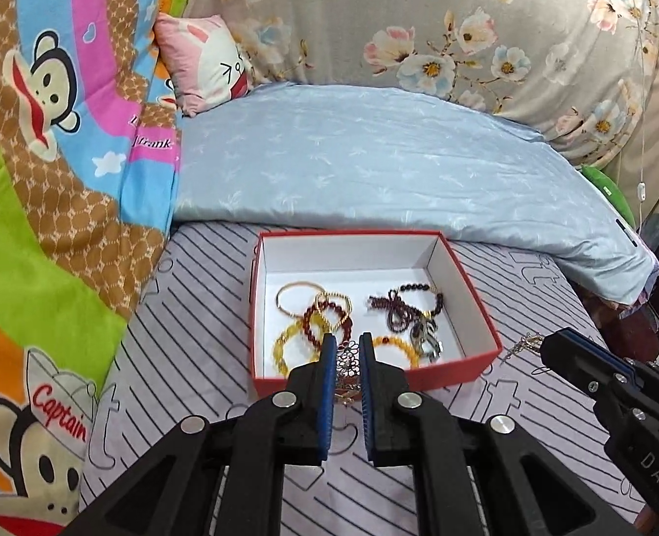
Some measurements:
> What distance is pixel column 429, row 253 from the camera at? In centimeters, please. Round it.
39 centimeters
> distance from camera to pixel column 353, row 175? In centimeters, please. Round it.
51 centimeters
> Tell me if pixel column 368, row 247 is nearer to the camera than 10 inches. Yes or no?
no
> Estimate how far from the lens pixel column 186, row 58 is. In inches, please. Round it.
25 inches
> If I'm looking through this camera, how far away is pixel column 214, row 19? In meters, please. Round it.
0.70 meters
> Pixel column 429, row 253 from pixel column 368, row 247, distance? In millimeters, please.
90 millimeters
